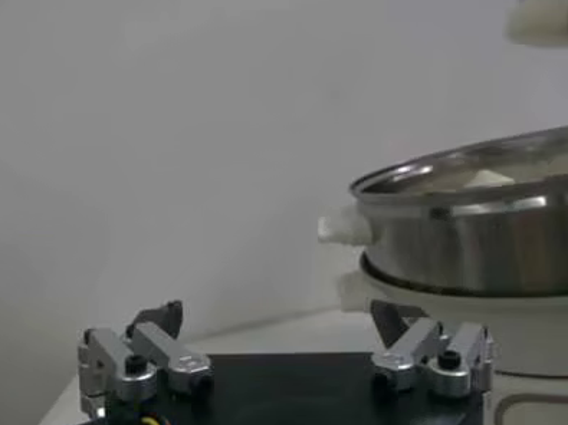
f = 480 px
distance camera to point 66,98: 26.5 inches
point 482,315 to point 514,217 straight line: 2.6 inches
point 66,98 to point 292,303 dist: 18.2 inches
